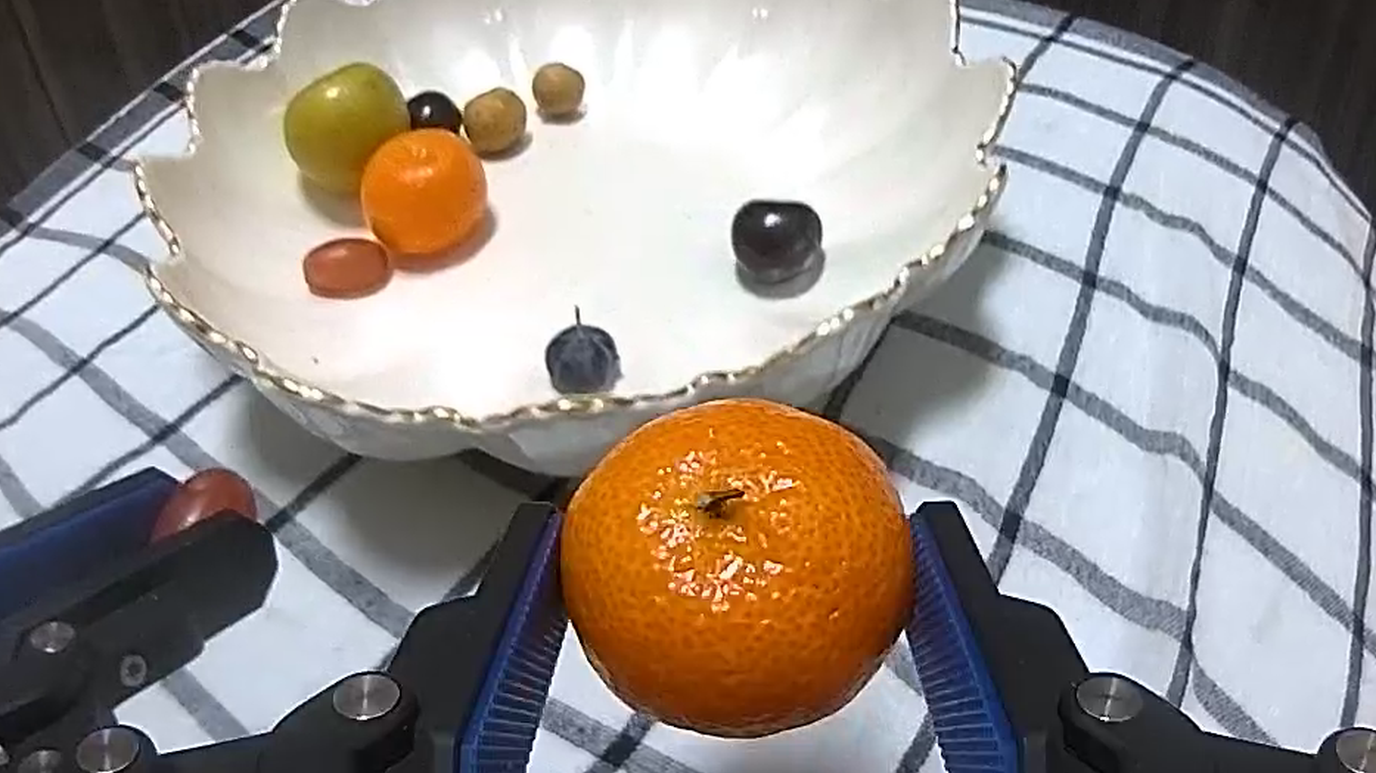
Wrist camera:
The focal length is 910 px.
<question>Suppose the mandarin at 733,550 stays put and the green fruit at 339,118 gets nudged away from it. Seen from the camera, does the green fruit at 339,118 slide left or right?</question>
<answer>left</answer>
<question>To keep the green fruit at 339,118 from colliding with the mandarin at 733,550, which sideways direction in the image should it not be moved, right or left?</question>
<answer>right</answer>
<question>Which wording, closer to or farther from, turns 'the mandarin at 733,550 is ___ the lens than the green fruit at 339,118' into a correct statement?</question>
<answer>closer to</answer>
